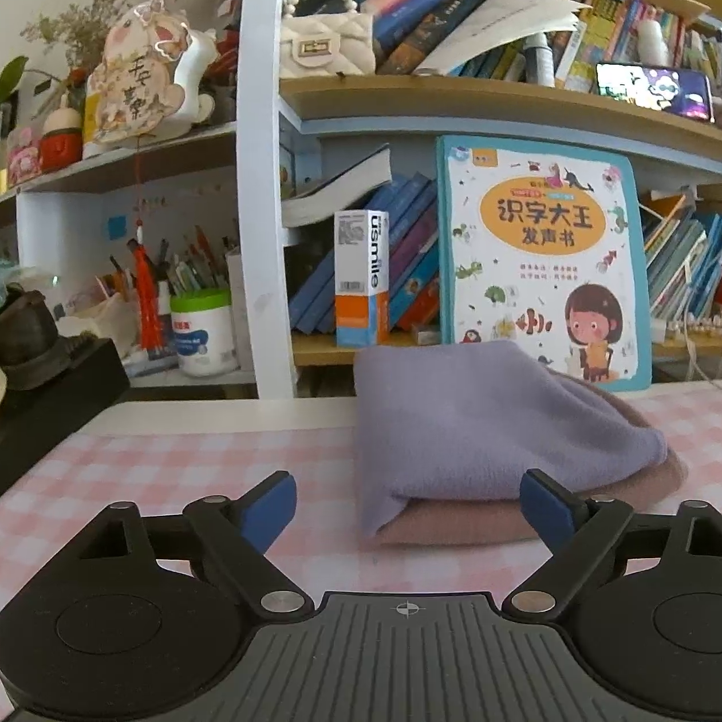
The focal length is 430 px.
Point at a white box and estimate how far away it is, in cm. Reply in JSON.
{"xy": [360, 276], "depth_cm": 42.0}
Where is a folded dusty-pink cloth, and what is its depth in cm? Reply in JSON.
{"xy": [466, 522], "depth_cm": 21.2}
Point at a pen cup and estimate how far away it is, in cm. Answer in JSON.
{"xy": [202, 333], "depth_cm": 46.1}
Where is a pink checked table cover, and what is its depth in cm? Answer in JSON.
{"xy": [168, 470], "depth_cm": 29.0}
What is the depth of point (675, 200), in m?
0.461
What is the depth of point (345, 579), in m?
0.198
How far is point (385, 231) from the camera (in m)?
0.437
